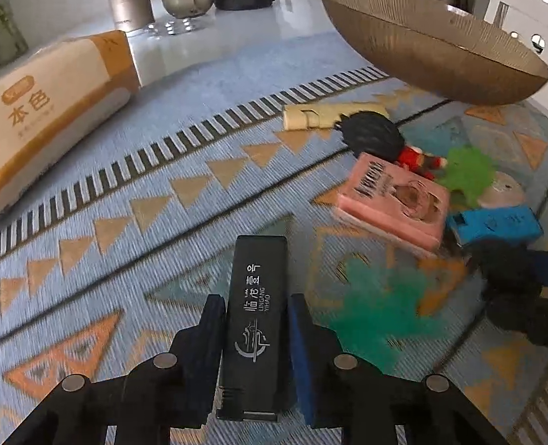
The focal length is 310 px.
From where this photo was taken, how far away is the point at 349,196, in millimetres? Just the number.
147
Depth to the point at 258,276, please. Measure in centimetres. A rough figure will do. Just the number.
13
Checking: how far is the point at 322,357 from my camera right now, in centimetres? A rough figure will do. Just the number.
8
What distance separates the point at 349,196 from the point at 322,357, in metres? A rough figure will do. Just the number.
0.09
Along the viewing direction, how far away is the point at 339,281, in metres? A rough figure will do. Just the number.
0.14
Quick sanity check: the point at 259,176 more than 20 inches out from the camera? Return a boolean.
False
